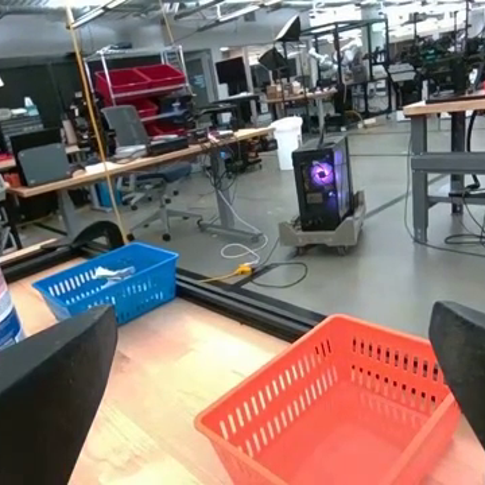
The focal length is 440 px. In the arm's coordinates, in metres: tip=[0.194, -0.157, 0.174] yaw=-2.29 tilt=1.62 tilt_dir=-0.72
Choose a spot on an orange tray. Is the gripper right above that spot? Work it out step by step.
Orange tray: at (342, 416)
Spot straight below the gripper: below the picture
Gap right in the picture ≈ 0.042 m
Gap up in the picture ≈ 0.168 m
Picture right, in the arm's axes = (cos(yaw), sin(yaw)) = (cos(-2.29), sin(-2.29)) = (-0.659, -0.752)
Picture up, in the arm's axes = (-sin(yaw), cos(yaw)) = (0.752, -0.659)
Move = gap right * picture right + gap up * picture up = 0.042 * (-0.659, -0.752) + 0.168 * (0.752, -0.659) = (0.099, -0.142) m
Target = tip + move = (0.194, -0.157) + (0.099, -0.142) = (0.293, -0.299) m
Length of the move = sqrt(0.099^2 + (-0.142)^2) = 0.173 m
Lined up (within 0.02 m)? 0.173 >= 0.02, so no
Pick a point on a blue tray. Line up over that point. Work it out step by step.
Blue tray: at (124, 294)
Spot straight below the gripper: below the picture
Gap right in the picture ≈ -0.160 m
Gap up in the picture ≈ 0.364 m
Picture right, in the arm's axes = (cos(yaw), sin(yaw)) = (cos(-2.29), sin(-2.29)) = (-0.659, -0.752)
Picture up, in the arm's axes = (-sin(yaw), cos(yaw)) = (0.752, -0.659)
Move = gap right * picture right + gap up * picture up = -0.160 * (-0.659, -0.752) + 0.364 * (0.752, -0.659) = (0.379, -0.120) m
Target = tip + move = (0.194, -0.157) + (0.379, -0.120) = (0.573, -0.277) m
Length of the move = sqrt(0.379^2 + (-0.120)^2) = 0.398 m
Lined up before moving (within 0.02 m)? 0.398 >= 0.02, so no
